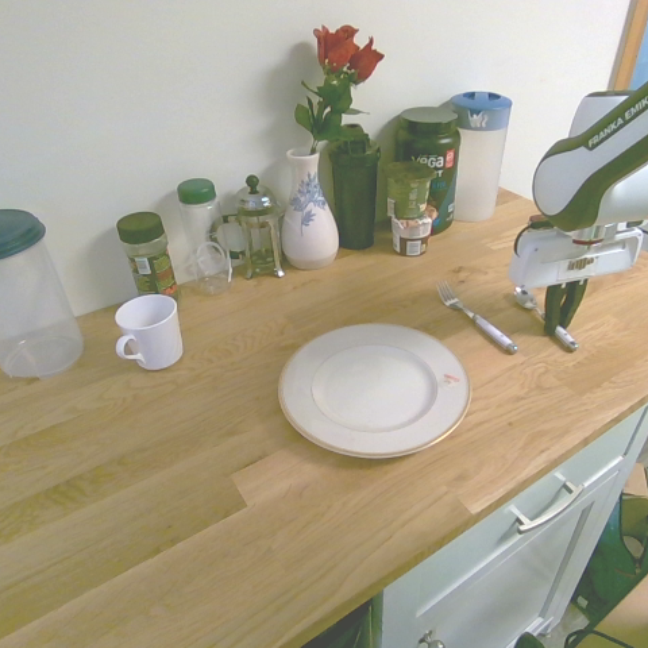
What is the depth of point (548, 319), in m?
0.819
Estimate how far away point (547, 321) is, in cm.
82.6
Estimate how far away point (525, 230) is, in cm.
70.9
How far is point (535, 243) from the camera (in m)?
0.708
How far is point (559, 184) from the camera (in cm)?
56.5
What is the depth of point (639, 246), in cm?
76.0
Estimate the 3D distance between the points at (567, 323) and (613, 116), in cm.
38.3
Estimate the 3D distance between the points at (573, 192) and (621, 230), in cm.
21.0
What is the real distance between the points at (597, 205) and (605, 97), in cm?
15.6
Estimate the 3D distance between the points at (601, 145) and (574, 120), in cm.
16.4
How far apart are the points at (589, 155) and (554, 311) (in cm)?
31.1
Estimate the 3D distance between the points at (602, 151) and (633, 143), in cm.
3.4
